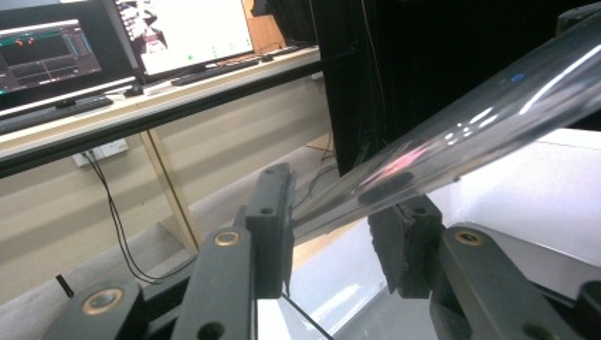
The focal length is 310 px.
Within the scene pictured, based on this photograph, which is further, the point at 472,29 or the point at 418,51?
the point at 418,51

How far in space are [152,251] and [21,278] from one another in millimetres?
515

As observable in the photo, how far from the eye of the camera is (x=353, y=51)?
1293 mm

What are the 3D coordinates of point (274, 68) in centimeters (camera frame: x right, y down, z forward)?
(-10.5, -40.0, 120.8)

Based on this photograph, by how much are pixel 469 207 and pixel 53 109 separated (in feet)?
5.107

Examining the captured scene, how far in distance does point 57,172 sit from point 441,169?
1286 millimetres

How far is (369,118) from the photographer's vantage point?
1.448 m

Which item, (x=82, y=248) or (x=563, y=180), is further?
(x=82, y=248)

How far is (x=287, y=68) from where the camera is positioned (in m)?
1.159

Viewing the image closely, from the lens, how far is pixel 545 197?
0.325 metres

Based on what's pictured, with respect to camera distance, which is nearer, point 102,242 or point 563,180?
point 563,180

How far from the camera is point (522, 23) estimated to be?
996mm

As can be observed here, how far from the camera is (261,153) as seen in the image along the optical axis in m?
1.582

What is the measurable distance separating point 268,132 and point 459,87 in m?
0.885

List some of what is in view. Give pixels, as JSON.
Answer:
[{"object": "lid", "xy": [454, 135]}]

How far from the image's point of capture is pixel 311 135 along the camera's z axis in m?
1.768

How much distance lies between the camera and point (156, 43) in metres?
1.423

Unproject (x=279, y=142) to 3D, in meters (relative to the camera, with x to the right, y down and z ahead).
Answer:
(-0.112, -0.149, 1.639)
